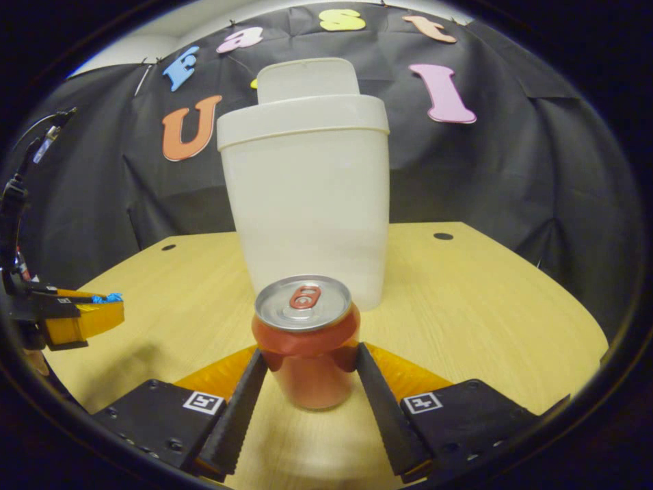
Need depth of the can at (305, 341) from the camera.
Answer: 10 centimeters.
Which is closer to the camera if you compare the spot at (373, 325) and the spot at (192, 245)?
Answer: The spot at (373, 325).
What distance is the spot at (392, 299) from the camera at?
Answer: 31 centimeters.
What is the distance between the camera and the spot at (171, 136)?
Answer: 65 centimeters.
Does the spot at (458, 209) or the spot at (370, 338) sit farther from the camera?
Answer: The spot at (458, 209).
What is the distance between the camera and the spot at (294, 299)?
Answer: 12 centimeters.
How far is the spot at (171, 136) located from the can at (305, 341)?
Answer: 102 centimeters.
